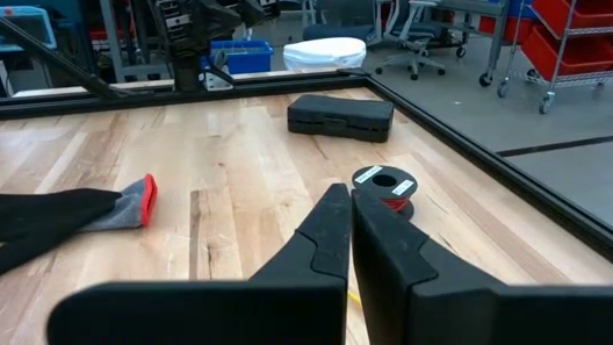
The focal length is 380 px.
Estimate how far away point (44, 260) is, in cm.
33.5
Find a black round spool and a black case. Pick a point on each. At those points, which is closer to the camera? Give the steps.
Black round spool: pixel (389, 182), depth ~ 39.8 cm
Black case: pixel (327, 116), depth ~ 56.7 cm
Compare the depths: 39.8 < 56.7
Closer to the camera: black round spool
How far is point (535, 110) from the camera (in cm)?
285.1
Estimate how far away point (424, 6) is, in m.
3.464
